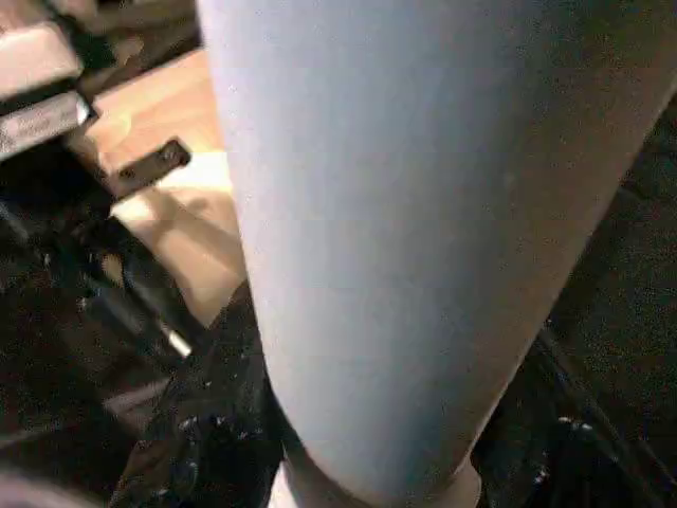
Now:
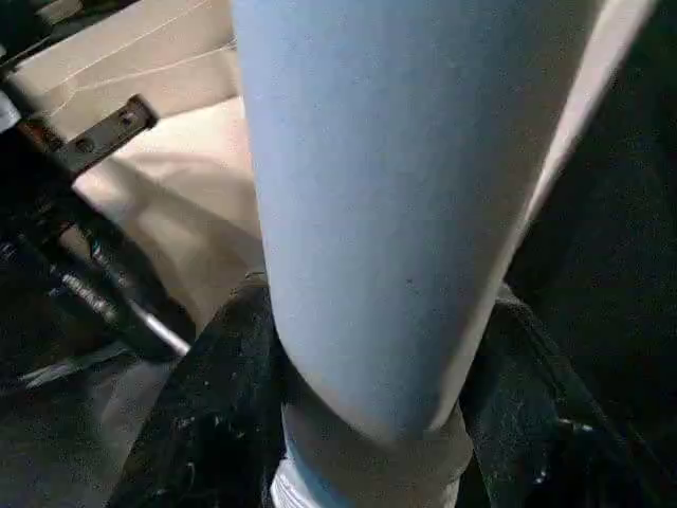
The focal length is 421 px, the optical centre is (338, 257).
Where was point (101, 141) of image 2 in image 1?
[140, 174]
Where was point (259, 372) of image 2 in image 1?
on the gripper
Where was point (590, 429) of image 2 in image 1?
on the gripper
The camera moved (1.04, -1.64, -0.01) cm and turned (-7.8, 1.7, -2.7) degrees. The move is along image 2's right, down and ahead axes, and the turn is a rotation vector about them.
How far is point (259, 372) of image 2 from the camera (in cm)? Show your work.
In image 1: it moves with the camera, so can't triangulate
Depth by eye ≈ 6.6 cm
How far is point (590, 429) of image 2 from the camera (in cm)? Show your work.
In image 1: it moves with the camera, so can't triangulate
Depth by eye ≈ 5.7 cm
